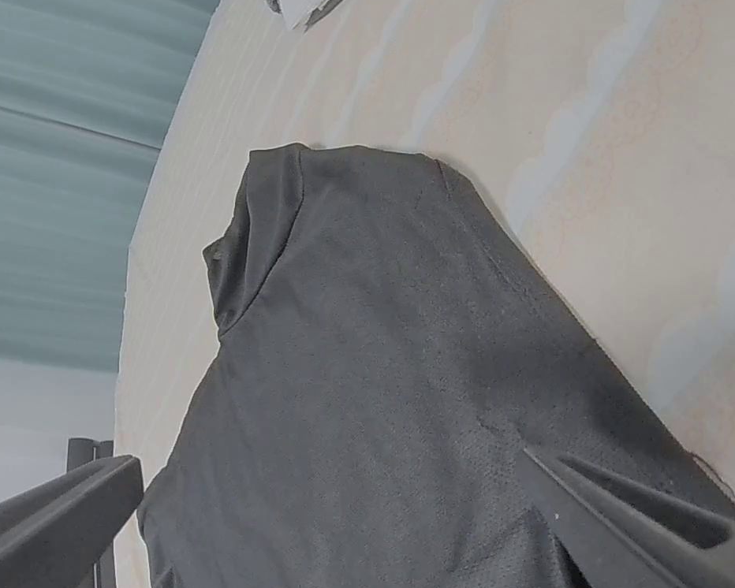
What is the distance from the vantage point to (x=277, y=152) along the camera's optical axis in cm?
27.3

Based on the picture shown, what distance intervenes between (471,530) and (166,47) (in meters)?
1.618

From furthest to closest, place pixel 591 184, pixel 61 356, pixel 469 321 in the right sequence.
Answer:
pixel 61 356 > pixel 469 321 > pixel 591 184

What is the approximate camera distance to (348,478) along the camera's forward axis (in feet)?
0.618

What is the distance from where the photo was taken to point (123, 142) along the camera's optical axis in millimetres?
1391

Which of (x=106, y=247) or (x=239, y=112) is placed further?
(x=106, y=247)

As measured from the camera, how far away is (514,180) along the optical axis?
0.150 metres

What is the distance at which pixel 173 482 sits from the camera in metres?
0.411

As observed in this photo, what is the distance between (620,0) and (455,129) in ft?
0.286

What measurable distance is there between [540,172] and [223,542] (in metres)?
0.333

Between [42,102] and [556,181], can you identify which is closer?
[556,181]

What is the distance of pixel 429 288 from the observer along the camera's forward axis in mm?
167

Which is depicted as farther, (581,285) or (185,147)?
(185,147)

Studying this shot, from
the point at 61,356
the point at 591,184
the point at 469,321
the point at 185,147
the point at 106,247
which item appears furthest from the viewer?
the point at 61,356

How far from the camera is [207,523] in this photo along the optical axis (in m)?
0.320

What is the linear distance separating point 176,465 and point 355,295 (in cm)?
34.9

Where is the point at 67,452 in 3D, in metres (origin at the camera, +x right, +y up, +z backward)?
(-1.670, -0.942, -1.890)

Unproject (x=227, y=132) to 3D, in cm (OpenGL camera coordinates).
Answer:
(-18.7, 21.7, -50.5)

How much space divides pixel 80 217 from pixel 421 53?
190.2 cm

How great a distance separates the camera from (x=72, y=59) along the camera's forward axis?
1.085 meters

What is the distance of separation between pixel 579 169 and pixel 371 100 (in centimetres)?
14.5

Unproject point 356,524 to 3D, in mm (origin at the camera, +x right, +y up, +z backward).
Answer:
(-3, -107, -178)

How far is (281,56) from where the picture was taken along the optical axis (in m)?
0.380
